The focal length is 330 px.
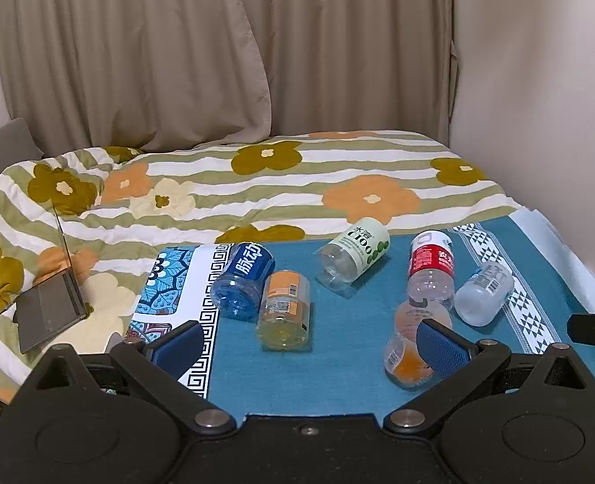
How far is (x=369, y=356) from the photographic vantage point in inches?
14.04

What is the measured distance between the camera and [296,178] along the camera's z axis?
107.0cm

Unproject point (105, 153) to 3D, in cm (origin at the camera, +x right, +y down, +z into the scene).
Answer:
(-90.5, -41.6, 132.9)

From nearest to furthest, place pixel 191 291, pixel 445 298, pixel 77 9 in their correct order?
pixel 445 298 < pixel 191 291 < pixel 77 9

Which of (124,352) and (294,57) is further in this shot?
(294,57)

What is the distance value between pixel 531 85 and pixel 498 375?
1.20 m

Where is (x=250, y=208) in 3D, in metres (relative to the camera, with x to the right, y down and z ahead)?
(-0.138, -0.100, 0.970)

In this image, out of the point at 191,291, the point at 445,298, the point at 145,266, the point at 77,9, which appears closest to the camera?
the point at 445,298

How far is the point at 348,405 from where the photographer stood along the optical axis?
1.019 ft

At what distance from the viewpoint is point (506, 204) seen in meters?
0.82

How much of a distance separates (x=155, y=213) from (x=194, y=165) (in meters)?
0.29

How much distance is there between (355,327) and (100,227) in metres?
0.91

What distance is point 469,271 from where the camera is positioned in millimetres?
450

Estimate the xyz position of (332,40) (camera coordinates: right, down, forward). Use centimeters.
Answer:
(14.2, -87.9, 125.0)

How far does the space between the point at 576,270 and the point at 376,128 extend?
4.297 ft

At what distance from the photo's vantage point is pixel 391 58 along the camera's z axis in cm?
131.8

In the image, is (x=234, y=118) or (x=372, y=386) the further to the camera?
(x=234, y=118)

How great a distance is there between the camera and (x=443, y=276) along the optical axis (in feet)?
1.22

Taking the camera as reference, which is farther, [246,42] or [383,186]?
[246,42]

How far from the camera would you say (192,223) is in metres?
0.94

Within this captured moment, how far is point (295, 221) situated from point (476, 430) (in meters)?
0.85

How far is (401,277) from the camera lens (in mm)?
451

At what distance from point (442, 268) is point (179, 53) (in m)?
1.34
